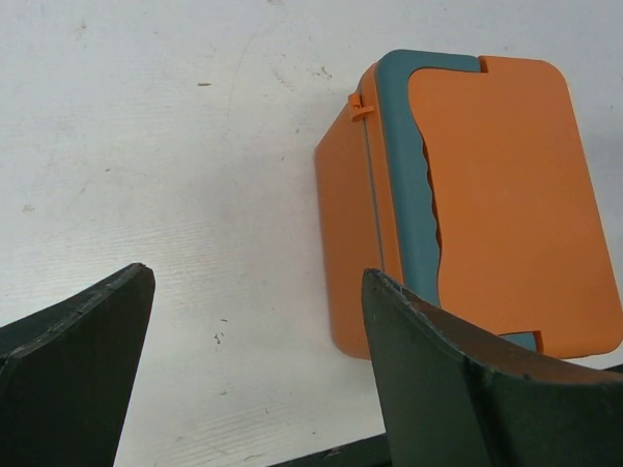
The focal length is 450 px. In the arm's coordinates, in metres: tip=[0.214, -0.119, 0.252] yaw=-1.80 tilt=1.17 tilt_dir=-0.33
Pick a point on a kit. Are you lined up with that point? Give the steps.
Kit: at (506, 198)
Where the gripper would land, going straight down: (200, 319)
Gap right in the image ≈ 0.180 m
Gap up in the image ≈ 0.071 m
Image right, in the arm's axes = (cos(yaw), sin(yaw)) = (cos(-1.80), sin(-1.80)) = (-0.227, -0.974)
Image up, in the arm's axes = (-sin(yaw), cos(yaw)) = (0.974, -0.227)
Move = gap right × image right + gap up × image up = 0.180 × (-0.227, -0.974) + 0.071 × (0.974, -0.227) = (0.028, -0.191) m
Goal = tip + move = (0.214, -0.119) + (0.028, -0.191) = (0.242, -0.310) m
Distance to move = √(0.028² + (-0.191)²) = 0.193 m
Lined up (within 0.02 m)? 0.193 ≥ 0.02, so no
